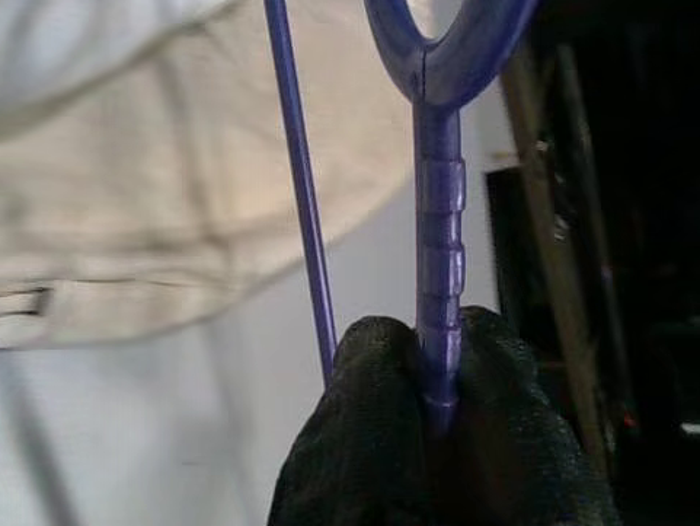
Prompt: Report the depth difference of the surface at (154, 61) with respect to the surface at (488, 372).
Response: 11.5 centimetres

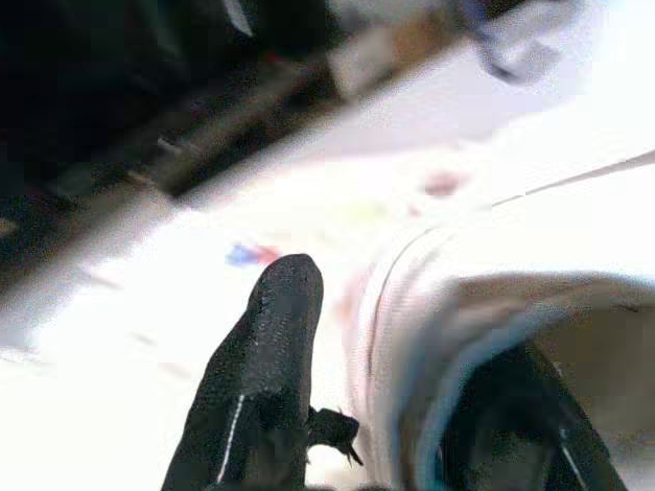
Prompt: Report the depth difference of the surface at (427, 30) with respect to the surface at (423, 210).
Response: 52.3 centimetres

